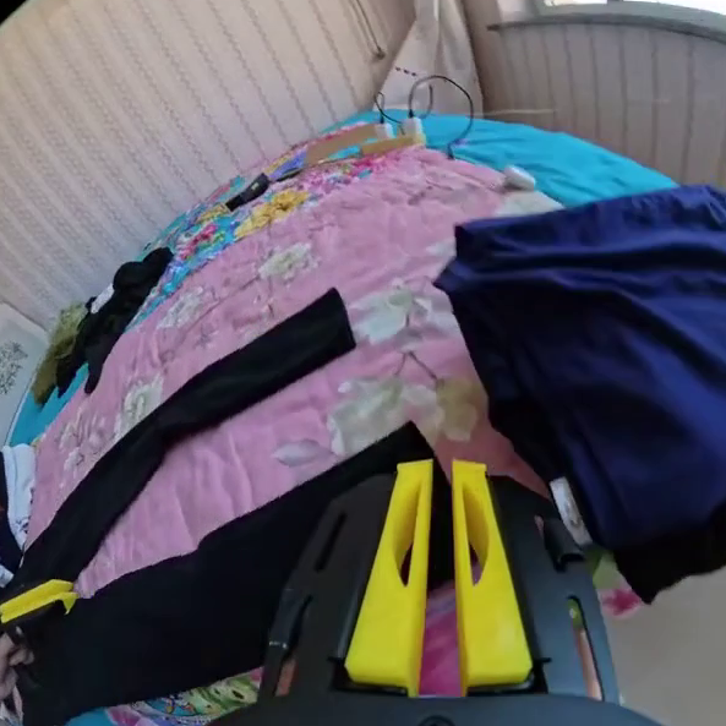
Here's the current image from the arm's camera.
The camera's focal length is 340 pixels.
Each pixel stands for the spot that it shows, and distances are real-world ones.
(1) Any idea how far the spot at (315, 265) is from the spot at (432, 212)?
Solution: about 0.17 m
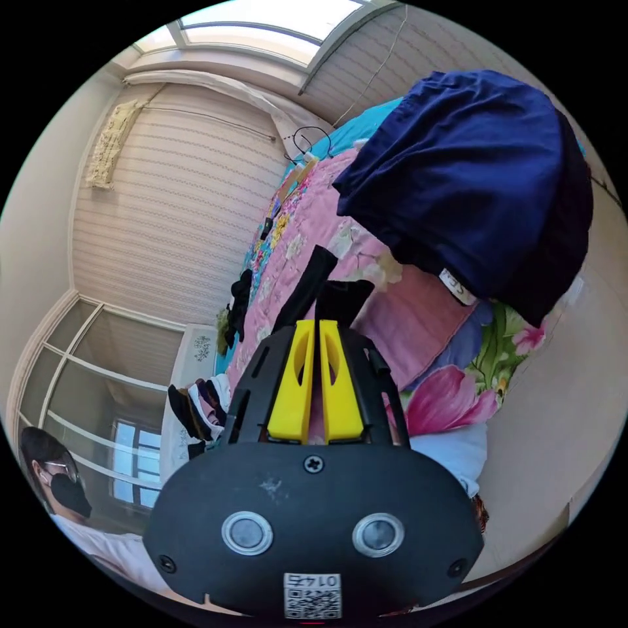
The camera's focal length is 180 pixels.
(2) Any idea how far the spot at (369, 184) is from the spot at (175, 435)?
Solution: about 1.69 m
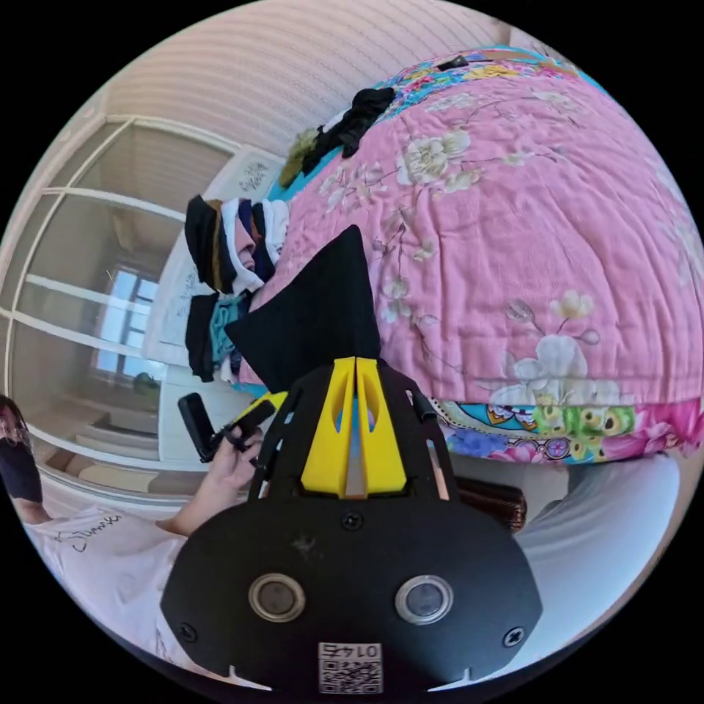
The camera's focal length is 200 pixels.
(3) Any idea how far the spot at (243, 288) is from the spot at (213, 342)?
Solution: about 0.20 m
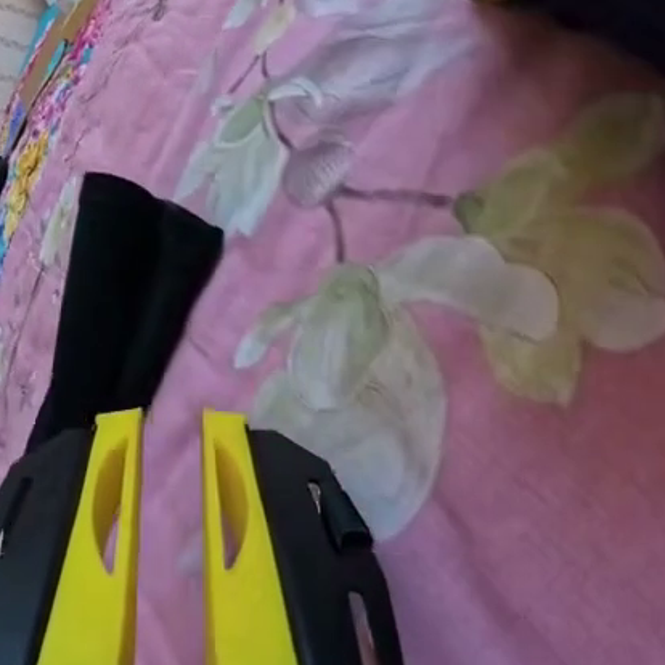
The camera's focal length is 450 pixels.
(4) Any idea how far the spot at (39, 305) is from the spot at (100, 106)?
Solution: about 0.20 m
